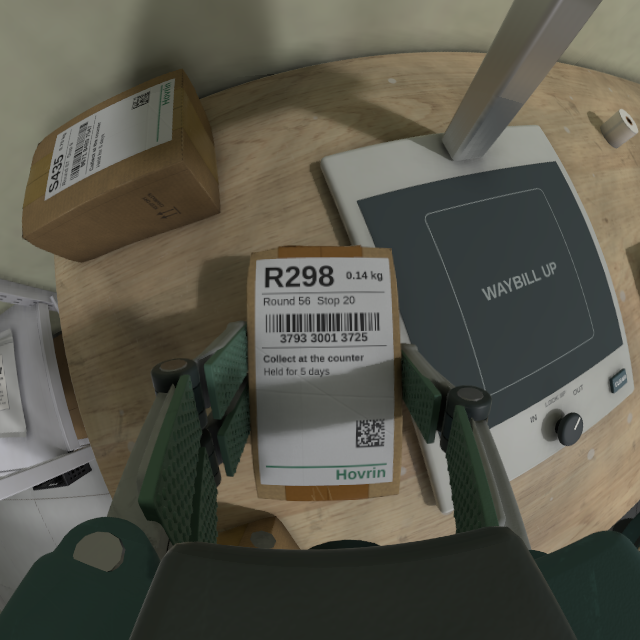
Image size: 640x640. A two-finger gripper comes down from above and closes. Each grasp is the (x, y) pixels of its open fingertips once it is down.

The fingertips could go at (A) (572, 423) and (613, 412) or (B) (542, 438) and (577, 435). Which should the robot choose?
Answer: B

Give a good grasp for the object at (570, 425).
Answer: [[553, 453], [570, 399]]

